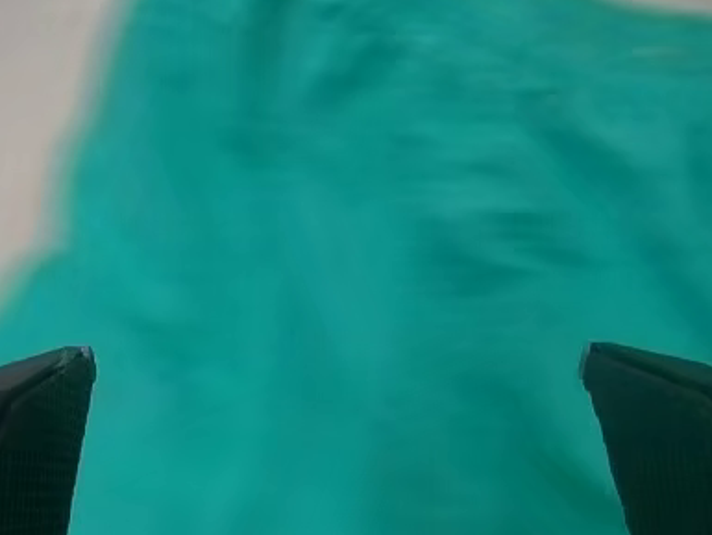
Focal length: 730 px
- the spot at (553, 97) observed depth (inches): 10.5
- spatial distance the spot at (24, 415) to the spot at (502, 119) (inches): 8.6
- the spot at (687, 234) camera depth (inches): 8.7
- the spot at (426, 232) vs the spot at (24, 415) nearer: spot at (24, 415)
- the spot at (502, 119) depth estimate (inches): 10.4
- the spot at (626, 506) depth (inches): 3.8
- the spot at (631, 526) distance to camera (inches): 3.7
